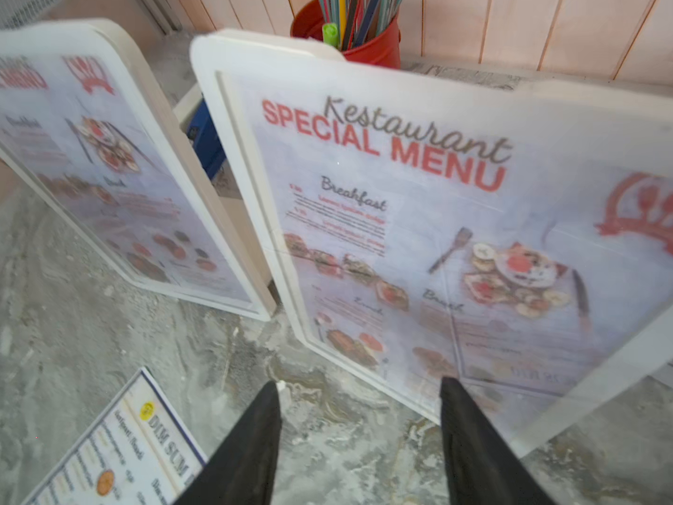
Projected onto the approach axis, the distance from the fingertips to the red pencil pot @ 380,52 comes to 22.9 cm.
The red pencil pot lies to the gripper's right.
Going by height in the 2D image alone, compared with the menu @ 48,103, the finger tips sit lower.
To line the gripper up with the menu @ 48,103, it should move 16.5 cm left and 6.5 cm up.
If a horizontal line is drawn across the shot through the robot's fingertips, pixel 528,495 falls below it.
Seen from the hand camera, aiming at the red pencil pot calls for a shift up.
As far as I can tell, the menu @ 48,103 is 16.3 cm from the camera.
